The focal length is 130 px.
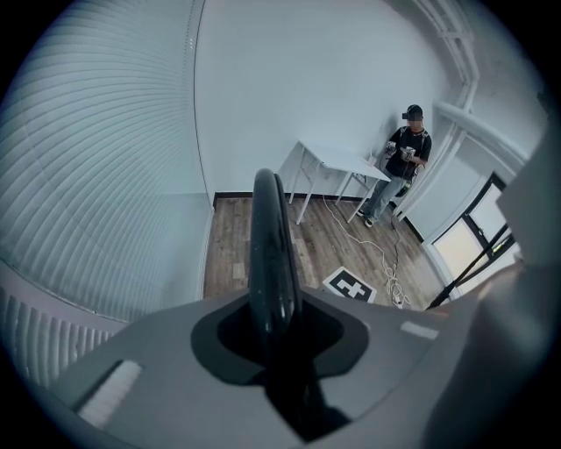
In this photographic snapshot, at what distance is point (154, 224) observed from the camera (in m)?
0.43

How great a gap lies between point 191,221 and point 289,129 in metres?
1.09

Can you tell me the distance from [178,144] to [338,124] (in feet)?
4.21

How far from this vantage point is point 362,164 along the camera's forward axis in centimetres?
100.5

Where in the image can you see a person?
(406, 149)

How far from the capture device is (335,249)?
1.21m

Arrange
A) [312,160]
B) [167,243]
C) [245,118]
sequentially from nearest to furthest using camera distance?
1. [167,243]
2. [245,118]
3. [312,160]

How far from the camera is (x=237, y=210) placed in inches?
53.65

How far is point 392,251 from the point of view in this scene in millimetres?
1321

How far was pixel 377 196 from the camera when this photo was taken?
1.33 m

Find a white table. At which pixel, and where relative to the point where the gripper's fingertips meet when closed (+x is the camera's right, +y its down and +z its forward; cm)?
(337, 162), offset (44.3, -48.8, 75.1)

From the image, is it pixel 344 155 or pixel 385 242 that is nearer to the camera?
pixel 344 155

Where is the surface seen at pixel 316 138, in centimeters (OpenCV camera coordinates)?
(37.9, -78.9, 109.7)

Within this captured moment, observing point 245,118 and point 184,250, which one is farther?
point 245,118

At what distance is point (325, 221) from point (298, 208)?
348 millimetres

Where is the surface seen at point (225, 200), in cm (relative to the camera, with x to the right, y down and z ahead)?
(-57.1, -25.0, 143.7)

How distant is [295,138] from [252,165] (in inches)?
19.21

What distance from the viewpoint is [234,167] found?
1236mm

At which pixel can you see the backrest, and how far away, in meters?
(271,255), 0.091 meters

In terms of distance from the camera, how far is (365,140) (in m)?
1.10
